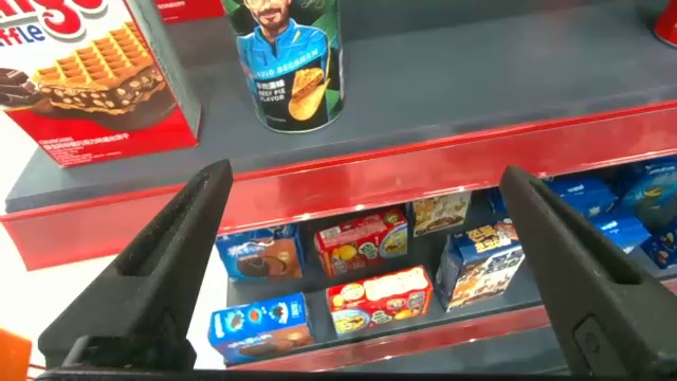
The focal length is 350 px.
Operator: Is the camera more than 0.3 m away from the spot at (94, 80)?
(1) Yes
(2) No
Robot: (2)
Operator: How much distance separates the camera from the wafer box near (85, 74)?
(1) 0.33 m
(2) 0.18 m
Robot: (2)
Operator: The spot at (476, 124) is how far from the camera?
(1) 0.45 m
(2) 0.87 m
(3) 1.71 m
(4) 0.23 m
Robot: (4)
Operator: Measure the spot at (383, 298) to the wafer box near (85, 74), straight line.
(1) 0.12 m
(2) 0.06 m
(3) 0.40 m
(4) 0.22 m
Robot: (3)
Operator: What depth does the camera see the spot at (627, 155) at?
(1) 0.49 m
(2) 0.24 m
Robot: (2)
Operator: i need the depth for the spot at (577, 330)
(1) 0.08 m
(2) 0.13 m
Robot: (1)
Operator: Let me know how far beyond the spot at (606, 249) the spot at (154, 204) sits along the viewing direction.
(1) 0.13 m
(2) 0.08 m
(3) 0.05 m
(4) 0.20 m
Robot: (1)
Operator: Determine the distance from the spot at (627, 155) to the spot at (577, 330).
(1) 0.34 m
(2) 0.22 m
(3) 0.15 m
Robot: (2)
